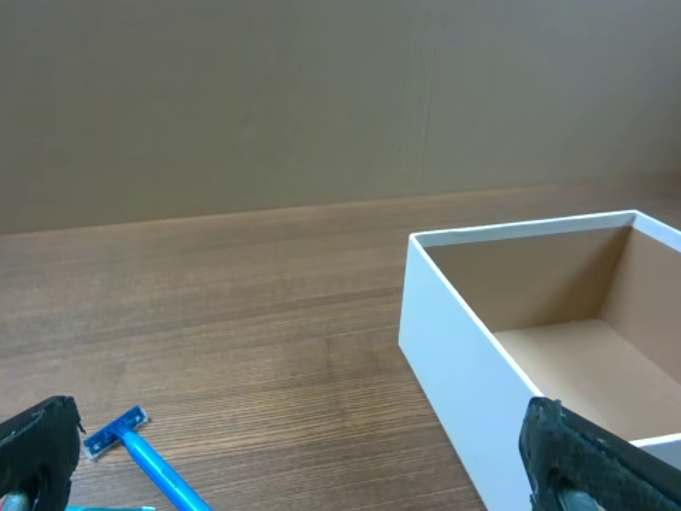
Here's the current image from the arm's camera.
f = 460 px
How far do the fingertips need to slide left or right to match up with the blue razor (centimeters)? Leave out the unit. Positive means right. -11.8
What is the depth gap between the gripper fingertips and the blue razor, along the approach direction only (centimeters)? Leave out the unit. 14.7
